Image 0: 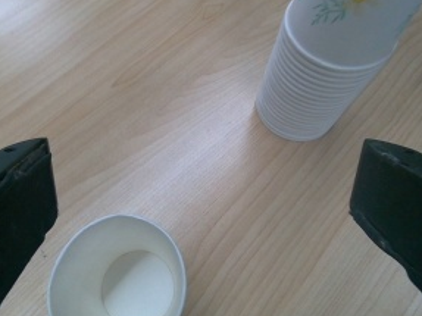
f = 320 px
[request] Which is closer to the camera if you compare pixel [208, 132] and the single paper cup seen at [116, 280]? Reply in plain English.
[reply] Going with the single paper cup seen at [116, 280].
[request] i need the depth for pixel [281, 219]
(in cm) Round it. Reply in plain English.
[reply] Roughly 26 centimetres from the viewpoint.
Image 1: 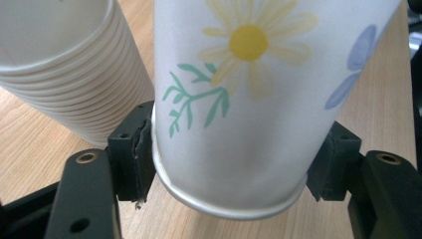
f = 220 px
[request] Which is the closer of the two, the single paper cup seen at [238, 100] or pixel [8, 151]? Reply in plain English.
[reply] Pretty sure it's the single paper cup seen at [238, 100].
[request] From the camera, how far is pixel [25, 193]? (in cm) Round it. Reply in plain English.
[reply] Maybe 16 centimetres.
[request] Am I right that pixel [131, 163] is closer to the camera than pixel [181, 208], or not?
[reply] yes
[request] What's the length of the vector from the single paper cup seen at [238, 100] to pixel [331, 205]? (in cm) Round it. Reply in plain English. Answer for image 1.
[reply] Roughly 16 centimetres in a straight line.
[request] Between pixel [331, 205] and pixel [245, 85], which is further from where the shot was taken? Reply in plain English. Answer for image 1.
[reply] It would be pixel [331, 205].
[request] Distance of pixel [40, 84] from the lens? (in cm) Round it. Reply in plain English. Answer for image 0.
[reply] Pixel [40, 84] sits about 30 centimetres away.
